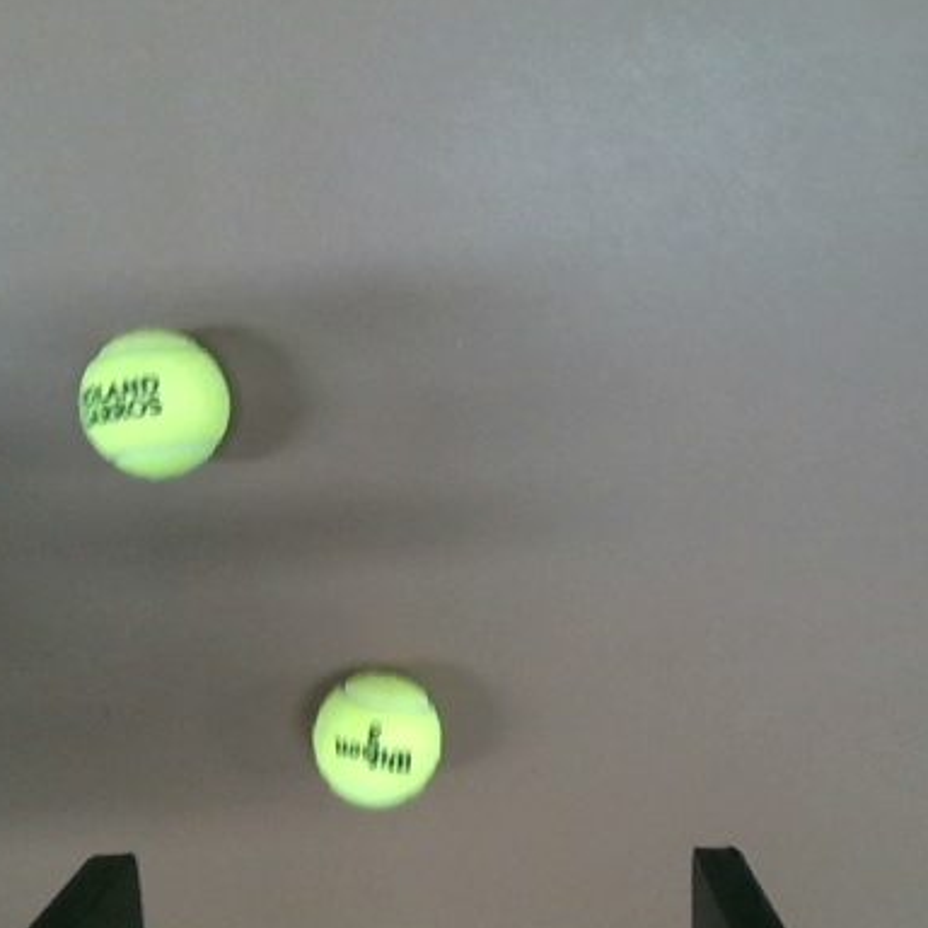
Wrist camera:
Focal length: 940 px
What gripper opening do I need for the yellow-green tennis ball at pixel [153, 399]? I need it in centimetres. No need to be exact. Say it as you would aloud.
Seven centimetres
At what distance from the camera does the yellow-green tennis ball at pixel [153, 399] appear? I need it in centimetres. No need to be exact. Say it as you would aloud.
Forty-two centimetres
